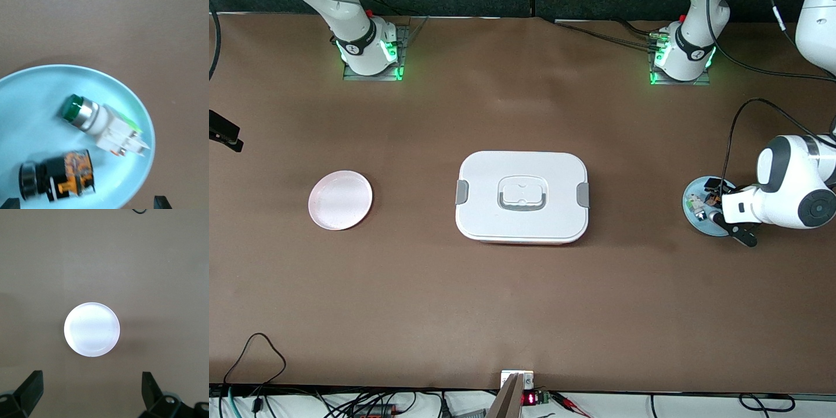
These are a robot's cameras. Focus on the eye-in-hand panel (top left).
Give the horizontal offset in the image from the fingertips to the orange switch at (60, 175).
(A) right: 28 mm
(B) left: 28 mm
(B) left: 28 mm
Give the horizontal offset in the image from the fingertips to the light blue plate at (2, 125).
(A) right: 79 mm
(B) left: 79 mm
(B) left: 79 mm
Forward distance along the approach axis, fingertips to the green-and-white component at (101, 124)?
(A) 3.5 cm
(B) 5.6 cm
(A) 3.5 cm
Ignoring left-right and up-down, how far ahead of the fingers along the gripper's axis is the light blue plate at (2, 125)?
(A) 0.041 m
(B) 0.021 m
(A) 0.041 m
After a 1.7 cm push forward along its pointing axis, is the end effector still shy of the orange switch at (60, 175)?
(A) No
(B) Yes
(B) Yes
